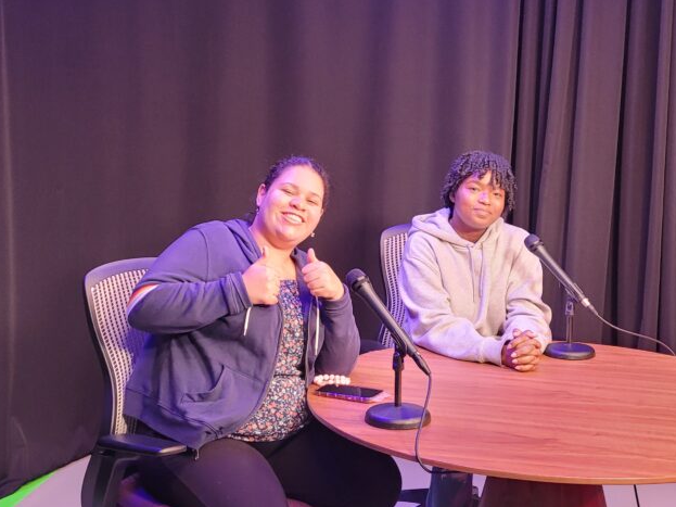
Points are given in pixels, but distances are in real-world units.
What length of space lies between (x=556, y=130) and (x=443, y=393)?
1.72 metres

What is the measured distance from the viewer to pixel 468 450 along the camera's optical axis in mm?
1439

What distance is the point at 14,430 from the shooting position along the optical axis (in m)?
3.03

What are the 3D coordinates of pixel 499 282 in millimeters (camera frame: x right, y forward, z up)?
(515, 2532, -94)

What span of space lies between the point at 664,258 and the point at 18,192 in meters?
2.53

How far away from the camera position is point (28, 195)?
3.04 m

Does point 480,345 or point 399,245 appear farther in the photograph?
point 399,245

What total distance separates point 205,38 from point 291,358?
1.79m

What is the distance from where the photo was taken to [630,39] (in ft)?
10.6

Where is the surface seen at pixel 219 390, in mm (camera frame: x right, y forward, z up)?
(-259, 1746, -300)

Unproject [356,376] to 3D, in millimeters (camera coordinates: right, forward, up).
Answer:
(48, 2034, -314)

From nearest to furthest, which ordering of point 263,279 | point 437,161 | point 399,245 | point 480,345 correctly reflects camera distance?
1. point 263,279
2. point 480,345
3. point 399,245
4. point 437,161

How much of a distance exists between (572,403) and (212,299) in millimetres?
827

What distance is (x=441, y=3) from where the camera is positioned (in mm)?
3231

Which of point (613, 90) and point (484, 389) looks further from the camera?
point (613, 90)

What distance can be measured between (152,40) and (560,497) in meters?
2.37

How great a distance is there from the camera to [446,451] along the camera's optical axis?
4.68ft

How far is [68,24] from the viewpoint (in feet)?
10.1

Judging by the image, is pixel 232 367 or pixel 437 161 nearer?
pixel 232 367

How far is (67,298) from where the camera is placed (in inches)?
125

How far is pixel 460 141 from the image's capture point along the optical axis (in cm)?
322

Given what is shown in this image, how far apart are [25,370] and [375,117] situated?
169 centimetres

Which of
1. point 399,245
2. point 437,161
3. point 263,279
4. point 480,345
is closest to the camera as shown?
point 263,279
